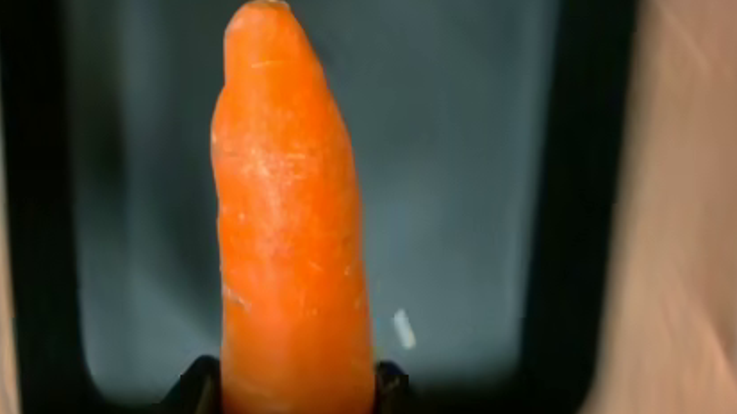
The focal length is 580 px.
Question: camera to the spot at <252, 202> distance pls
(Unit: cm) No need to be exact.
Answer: Approx. 8cm.

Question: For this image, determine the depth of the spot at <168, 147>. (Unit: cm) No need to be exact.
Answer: Approx. 19cm.

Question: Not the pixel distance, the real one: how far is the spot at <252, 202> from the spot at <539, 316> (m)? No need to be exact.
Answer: Approx. 0.19m.

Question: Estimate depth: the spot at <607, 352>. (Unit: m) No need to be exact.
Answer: Approx. 0.26m.

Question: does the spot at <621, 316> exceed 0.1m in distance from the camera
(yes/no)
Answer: Yes.

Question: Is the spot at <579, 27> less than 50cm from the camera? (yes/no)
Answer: Yes.

